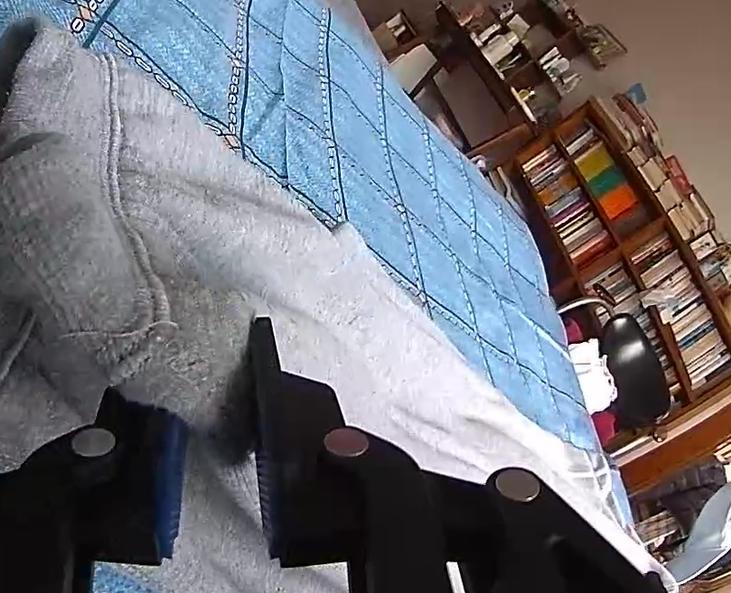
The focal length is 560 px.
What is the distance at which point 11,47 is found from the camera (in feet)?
0.539

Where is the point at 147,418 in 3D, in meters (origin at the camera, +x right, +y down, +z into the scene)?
(-0.033, 0.020, 0.082)

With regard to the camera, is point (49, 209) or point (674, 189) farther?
point (674, 189)

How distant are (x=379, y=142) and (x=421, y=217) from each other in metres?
0.108

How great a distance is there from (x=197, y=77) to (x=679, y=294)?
2.437 m

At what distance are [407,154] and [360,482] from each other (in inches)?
28.67

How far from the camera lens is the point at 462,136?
10.873 feet

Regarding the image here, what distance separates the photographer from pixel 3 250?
0.109m

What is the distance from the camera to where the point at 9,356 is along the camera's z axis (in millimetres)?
109

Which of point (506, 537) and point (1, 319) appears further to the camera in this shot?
point (1, 319)

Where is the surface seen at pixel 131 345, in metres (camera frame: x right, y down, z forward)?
(-0.046, 0.011, 0.105)

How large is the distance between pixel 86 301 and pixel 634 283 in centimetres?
263.1

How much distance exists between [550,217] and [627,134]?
0.590 metres

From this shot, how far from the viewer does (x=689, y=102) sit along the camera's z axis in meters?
2.543

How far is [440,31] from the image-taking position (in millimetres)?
3535

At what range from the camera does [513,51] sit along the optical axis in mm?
3196

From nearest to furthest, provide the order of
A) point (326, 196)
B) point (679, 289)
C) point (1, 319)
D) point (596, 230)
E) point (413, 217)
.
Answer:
point (1, 319) < point (326, 196) < point (413, 217) < point (679, 289) < point (596, 230)

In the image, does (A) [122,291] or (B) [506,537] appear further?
(A) [122,291]

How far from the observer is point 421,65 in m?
3.641

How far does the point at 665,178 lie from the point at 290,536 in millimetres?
2760

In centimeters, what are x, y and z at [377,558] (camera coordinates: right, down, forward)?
(0.3, 3.1, 6.2)

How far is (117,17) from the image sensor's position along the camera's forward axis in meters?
0.297

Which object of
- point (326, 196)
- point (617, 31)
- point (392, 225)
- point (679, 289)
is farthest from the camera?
point (617, 31)
